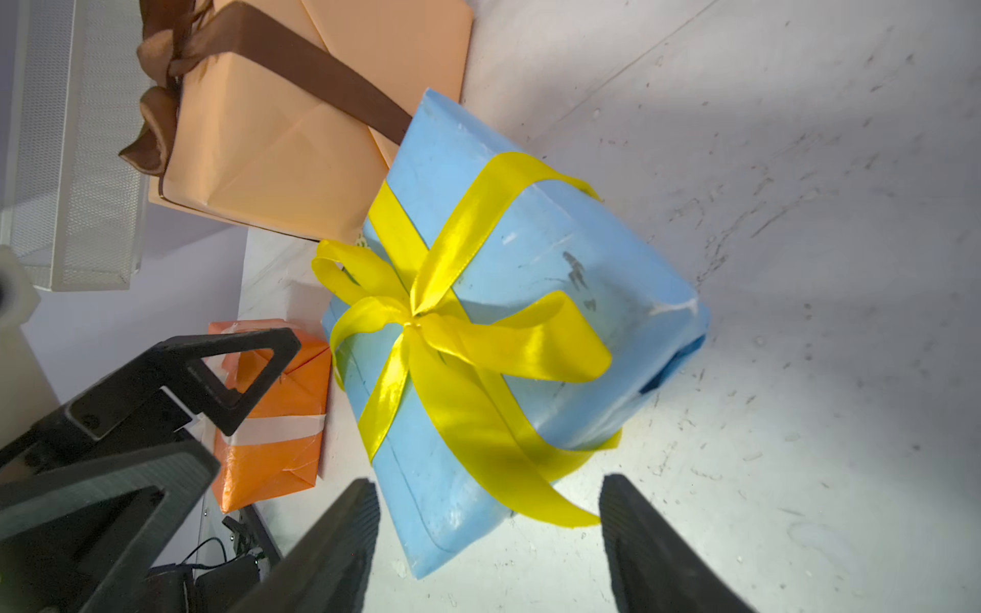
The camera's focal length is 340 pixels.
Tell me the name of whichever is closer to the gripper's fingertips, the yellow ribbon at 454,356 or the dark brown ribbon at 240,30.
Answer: yellow ribbon
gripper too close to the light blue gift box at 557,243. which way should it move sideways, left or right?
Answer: left
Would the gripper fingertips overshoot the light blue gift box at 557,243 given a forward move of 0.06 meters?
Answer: yes
